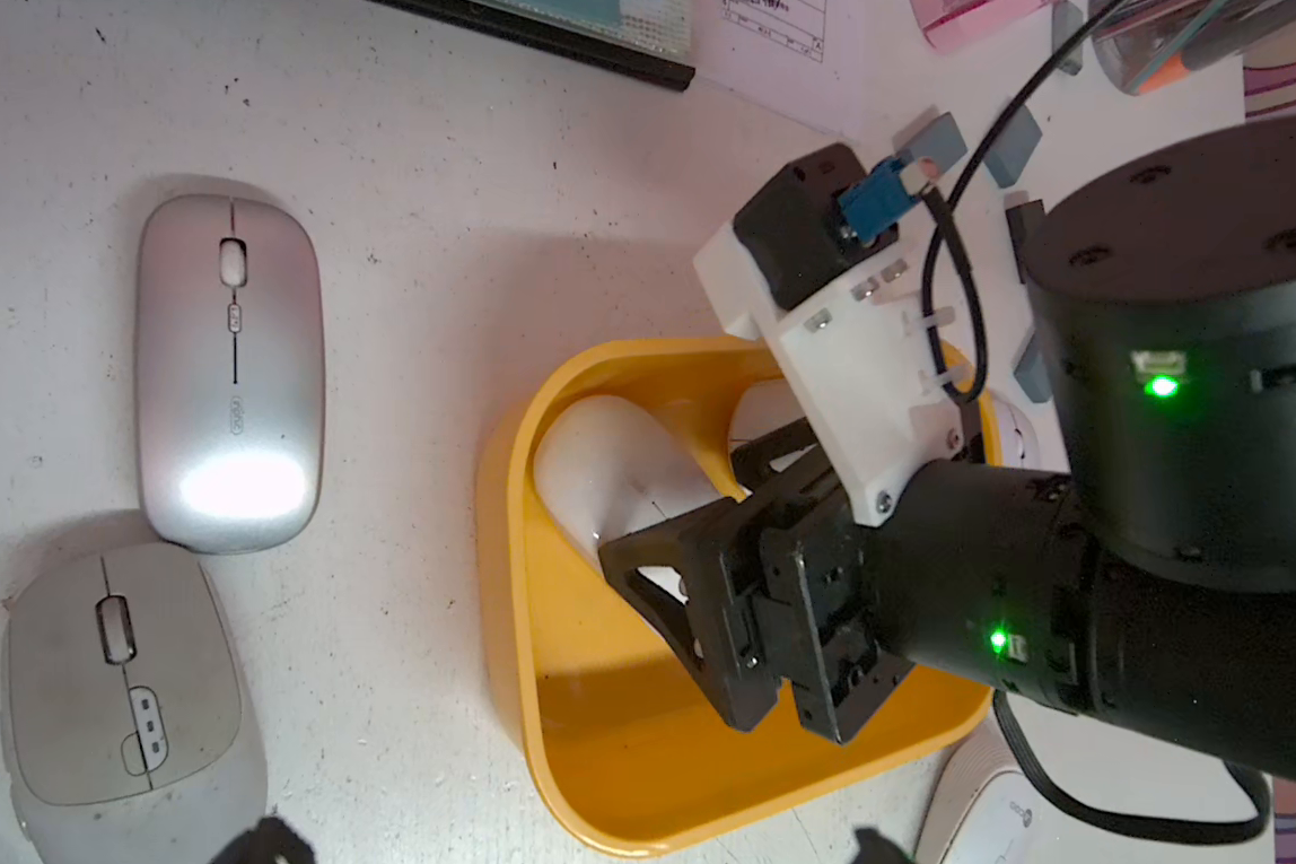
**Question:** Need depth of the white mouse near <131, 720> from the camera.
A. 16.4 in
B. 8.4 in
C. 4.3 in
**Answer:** B.

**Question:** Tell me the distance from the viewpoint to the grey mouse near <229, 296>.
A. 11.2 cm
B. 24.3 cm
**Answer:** B.

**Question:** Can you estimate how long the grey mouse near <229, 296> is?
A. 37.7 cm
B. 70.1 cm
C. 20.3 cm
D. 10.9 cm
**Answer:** D.

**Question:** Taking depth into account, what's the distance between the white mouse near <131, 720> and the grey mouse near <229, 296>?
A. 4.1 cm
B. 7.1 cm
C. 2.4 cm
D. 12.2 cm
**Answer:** D.

